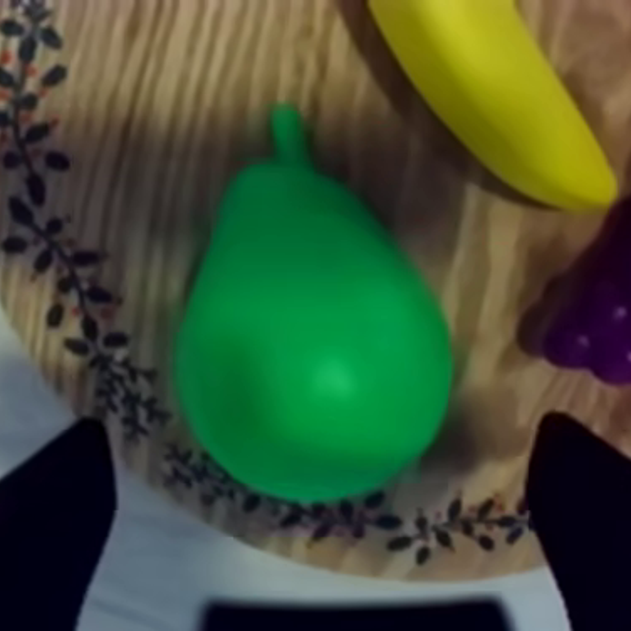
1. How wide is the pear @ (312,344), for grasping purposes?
Around 6.6 centimetres across.
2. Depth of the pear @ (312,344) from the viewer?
Maybe 13.6 centimetres.
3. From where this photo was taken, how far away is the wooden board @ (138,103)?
The depth is 16.9 centimetres.
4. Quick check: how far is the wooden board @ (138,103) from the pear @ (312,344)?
About 8.8 centimetres, straight-line.
